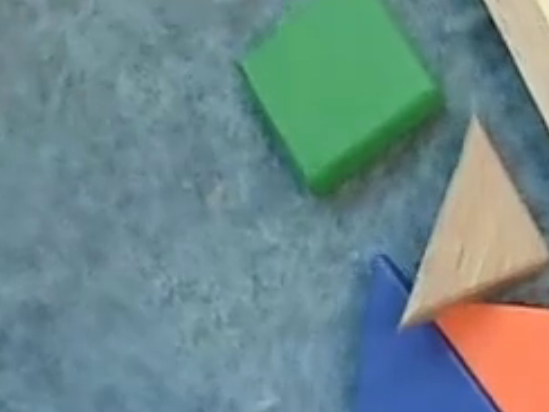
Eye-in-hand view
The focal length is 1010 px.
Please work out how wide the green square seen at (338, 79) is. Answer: approximately 3.5 cm
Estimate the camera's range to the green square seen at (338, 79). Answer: approximately 22.0 cm
